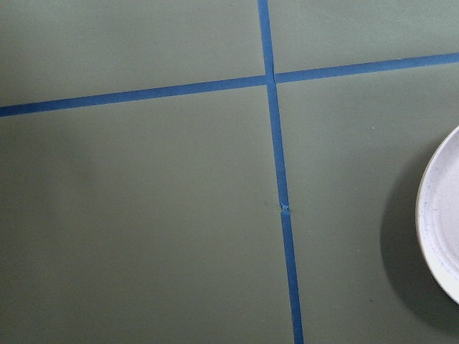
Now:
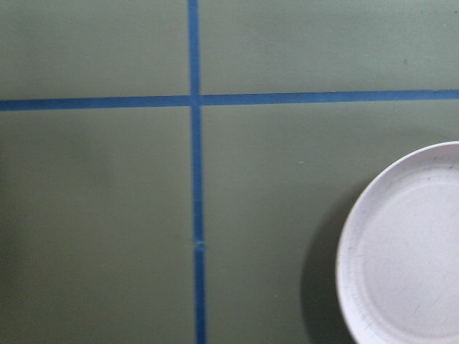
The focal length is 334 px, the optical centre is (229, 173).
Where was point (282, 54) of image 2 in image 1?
[348, 28]
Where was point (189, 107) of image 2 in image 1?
[265, 86]
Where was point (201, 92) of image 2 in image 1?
[275, 71]
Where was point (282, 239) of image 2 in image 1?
[360, 199]
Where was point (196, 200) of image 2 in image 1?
[279, 170]
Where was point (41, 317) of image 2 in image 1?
[154, 280]
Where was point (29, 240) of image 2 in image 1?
[138, 215]
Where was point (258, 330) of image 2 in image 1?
[344, 283]
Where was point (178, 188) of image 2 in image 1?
[262, 161]
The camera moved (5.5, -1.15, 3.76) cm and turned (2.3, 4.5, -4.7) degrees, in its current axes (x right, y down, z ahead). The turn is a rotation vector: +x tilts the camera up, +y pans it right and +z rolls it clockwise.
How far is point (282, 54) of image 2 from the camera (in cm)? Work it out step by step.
Match in image 1: (348, 28)
Lens distortion: small
With the camera's turn undone = (348, 28) rotated by (-2.3, -4.5, 4.7) degrees = (328, 56)
Shift in x = 328 − 282 = 46 px
Pixels from centre = 328 − 229 = 99 px
Depth = (focal length × move right − pixels from centre × move ahead) ÷ shift = (334 × 5.5 − 99 × 3.76) ÷ 46 = (1837 − 372.24) ÷ 46 = 1464.76 ÷ 46 = 31.8 cm
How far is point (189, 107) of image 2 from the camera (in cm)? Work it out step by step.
Match in image 1: (265, 86)
Lens distortion: small
With the camera's turn undone = (265, 86) rotated by (-2.3, -4.5, 4.7) degrees = (245, 103)
Shift in x = 245 − 189 = 56 px
Pixels from centre = 245 − 229 = 16 px
Depth = (focal length × move right − pixels from centre × move ahead) ÷ shift = (334 × 5.5 − 16 × 3.76) ÷ 56 = (1837 − 60.16) ÷ 56 = 1776.84 ÷ 56 = 31.7 cm
